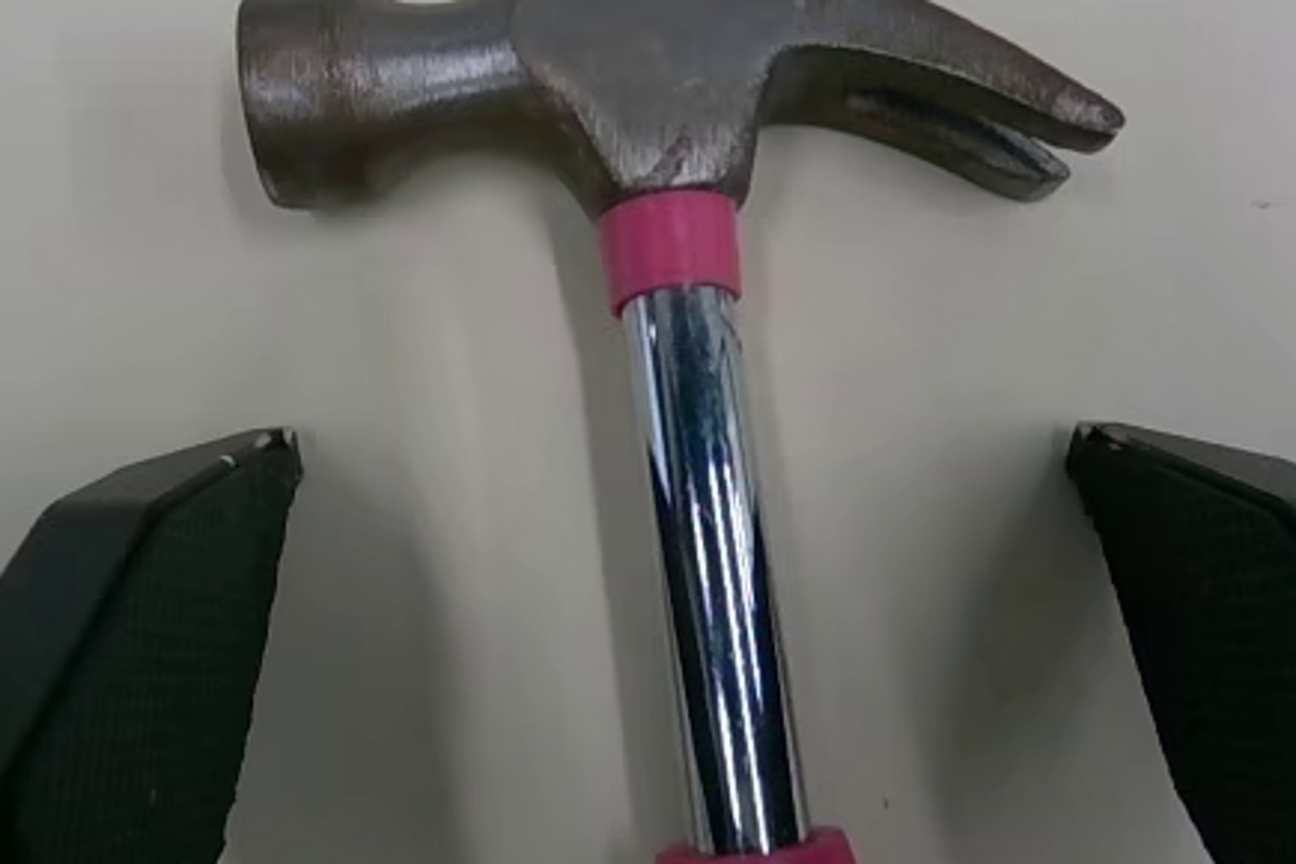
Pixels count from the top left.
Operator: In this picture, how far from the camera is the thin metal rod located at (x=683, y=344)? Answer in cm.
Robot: 9.4 cm.
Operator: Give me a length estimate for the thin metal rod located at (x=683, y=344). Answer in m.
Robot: 0.043 m.
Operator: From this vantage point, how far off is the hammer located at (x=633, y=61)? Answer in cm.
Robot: 9.7 cm.
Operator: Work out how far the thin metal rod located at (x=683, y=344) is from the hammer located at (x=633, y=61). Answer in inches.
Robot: 1.0 in.
